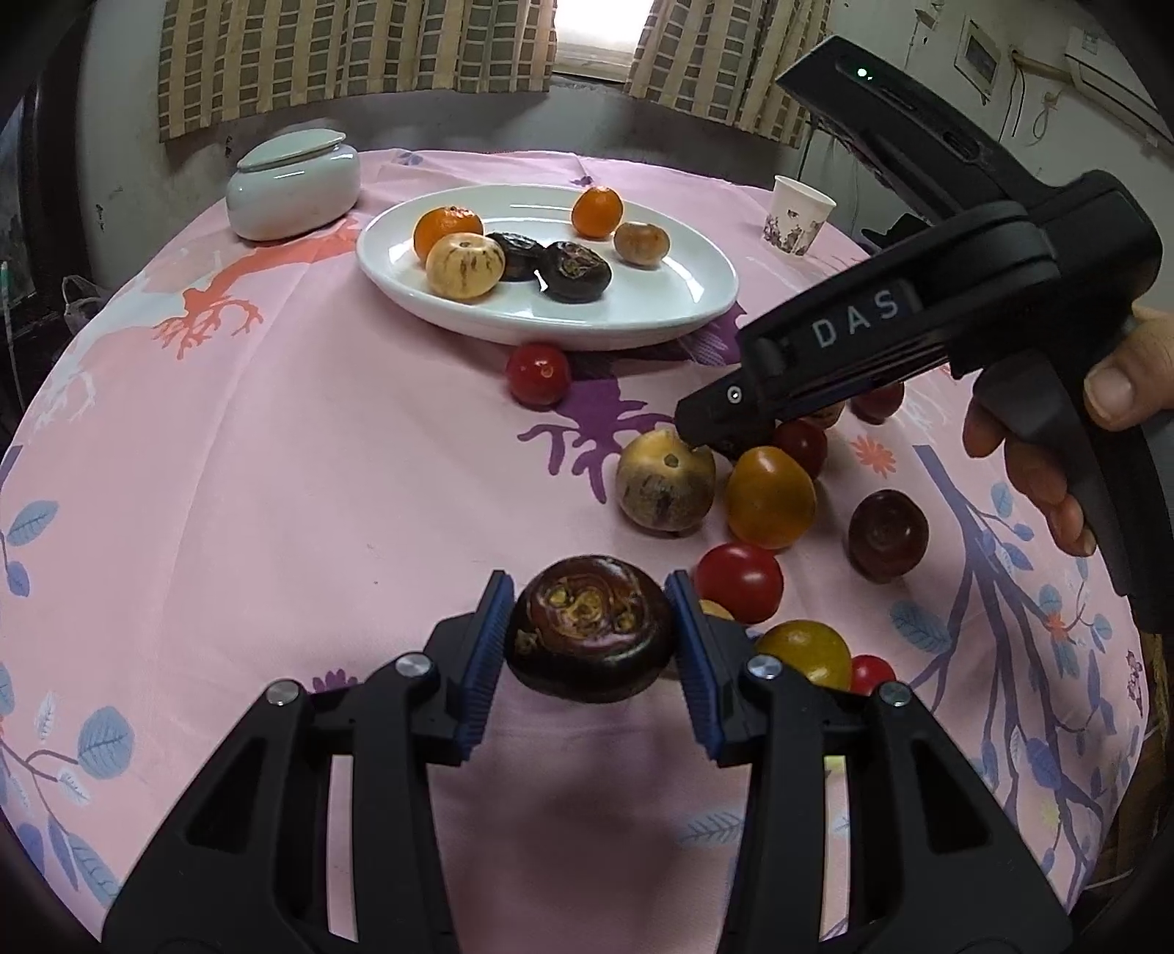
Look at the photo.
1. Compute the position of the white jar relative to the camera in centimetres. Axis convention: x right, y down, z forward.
(-24.4, -23.6, 26.3)
